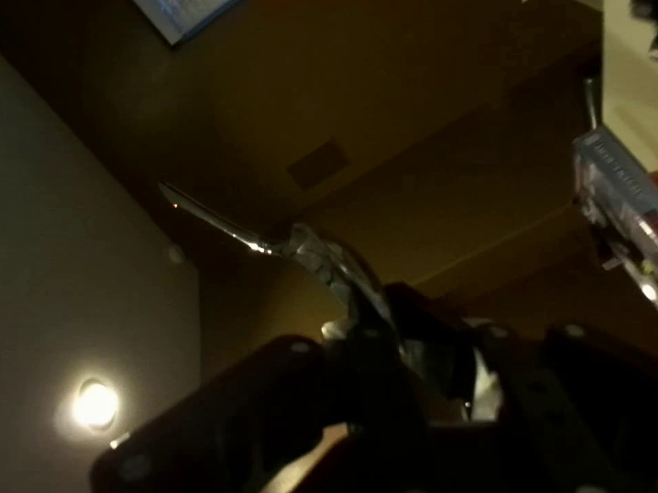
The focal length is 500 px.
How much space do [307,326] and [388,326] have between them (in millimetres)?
2260

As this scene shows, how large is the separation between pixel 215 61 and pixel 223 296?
122.0cm

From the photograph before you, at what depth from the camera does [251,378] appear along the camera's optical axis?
0.349ft

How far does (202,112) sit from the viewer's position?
229.8 centimetres

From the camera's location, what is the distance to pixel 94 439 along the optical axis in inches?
69.22

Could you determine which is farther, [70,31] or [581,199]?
[70,31]

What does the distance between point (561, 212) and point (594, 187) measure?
1630 mm

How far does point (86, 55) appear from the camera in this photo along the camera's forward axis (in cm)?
209.5

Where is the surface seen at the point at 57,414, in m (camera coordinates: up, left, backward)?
(-0.572, 0.922, -1.643)

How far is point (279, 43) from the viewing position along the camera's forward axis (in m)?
2.146

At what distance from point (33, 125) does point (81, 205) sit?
381 mm

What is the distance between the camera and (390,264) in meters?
2.236

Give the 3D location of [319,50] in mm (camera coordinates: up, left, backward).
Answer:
(848, 46, -2177)

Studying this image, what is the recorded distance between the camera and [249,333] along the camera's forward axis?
2.520 m

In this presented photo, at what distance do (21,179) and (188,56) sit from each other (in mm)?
852

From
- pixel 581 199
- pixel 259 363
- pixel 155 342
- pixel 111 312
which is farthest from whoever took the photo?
pixel 155 342

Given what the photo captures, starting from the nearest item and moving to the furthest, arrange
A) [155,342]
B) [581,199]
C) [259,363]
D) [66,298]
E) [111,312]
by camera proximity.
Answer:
1. [259,363]
2. [581,199]
3. [66,298]
4. [111,312]
5. [155,342]

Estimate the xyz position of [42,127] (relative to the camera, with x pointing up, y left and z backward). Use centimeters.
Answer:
(51.3, 123.3, -209.1)

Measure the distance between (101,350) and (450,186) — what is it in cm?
161.7

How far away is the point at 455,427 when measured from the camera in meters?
0.097

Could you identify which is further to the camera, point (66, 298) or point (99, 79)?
point (99, 79)

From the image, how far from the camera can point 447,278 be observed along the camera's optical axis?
2131mm

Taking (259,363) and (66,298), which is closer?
(259,363)
